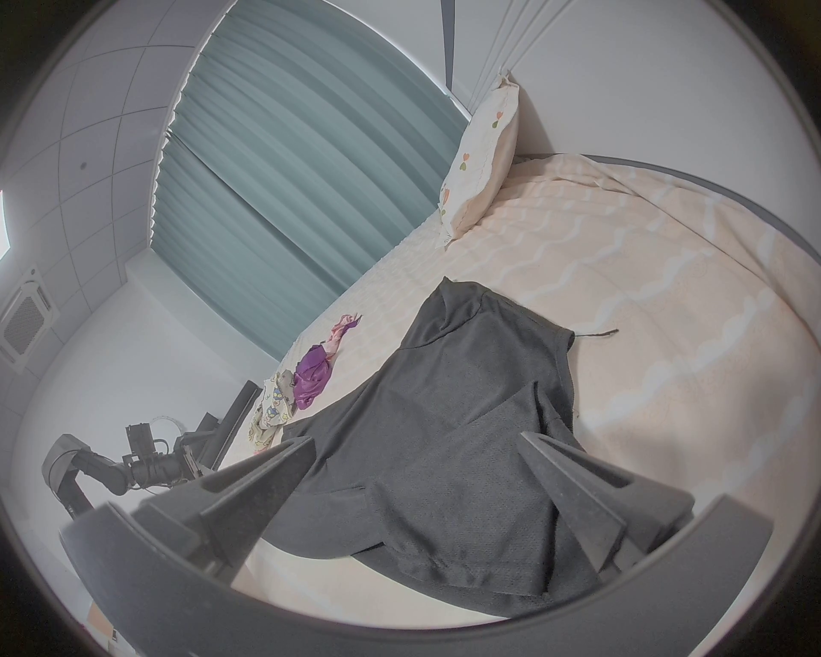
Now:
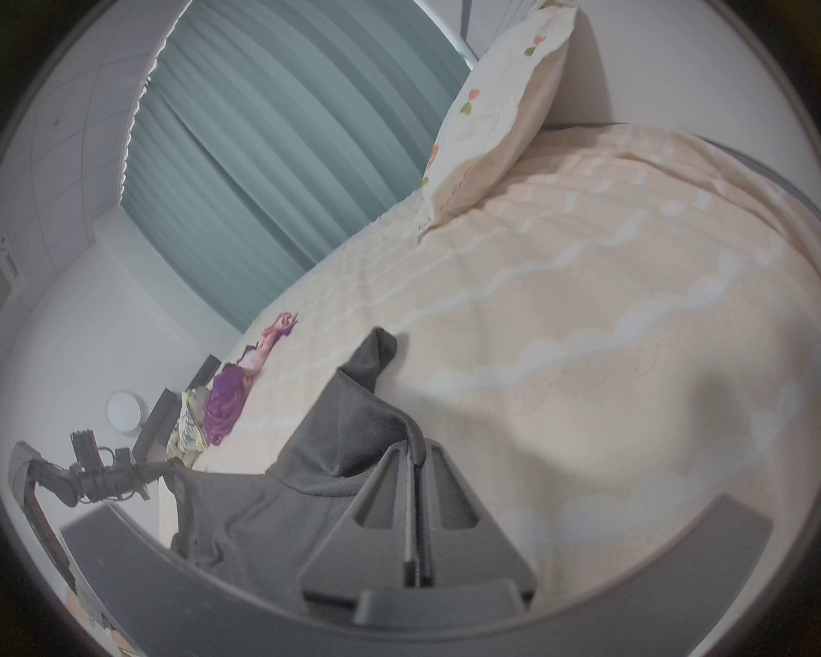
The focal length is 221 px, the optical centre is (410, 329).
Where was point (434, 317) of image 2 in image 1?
[464, 276]
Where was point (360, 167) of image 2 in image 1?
[379, 201]
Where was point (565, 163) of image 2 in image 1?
[526, 189]
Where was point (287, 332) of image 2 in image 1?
[354, 325]
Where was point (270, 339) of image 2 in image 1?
[338, 333]
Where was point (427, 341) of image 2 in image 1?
hidden
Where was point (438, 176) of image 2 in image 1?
[452, 209]
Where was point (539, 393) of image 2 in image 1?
[505, 280]
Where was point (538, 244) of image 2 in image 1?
[506, 237]
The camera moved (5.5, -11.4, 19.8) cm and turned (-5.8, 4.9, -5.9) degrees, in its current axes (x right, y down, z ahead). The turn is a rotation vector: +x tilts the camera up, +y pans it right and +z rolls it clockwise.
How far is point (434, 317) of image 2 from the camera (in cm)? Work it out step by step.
Match in image 1: (464, 276)
Lens distortion: small
Without the rotation = (464, 276) rotated by (5.8, -4.9, 5.9) degrees = (452, 258)
Disparity in y = 258 − 317 = -59 px
Pixels from centre = 258 − 329 = -71 px
Depth = (focal length × move down − pixels from centre × move ahead) ÷ disparity = (221 × (-11.4) − (-71) × 19.8) ÷ (-59) = (-2519.4 − (-1405.8)) ÷ (-59) = -1113.6 ÷ (-59) = 18.9 cm
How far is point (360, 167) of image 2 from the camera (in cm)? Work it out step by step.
Match in image 1: (379, 201)
Lens distortion: too large to triangulate
Depth ≈ 107.5 cm
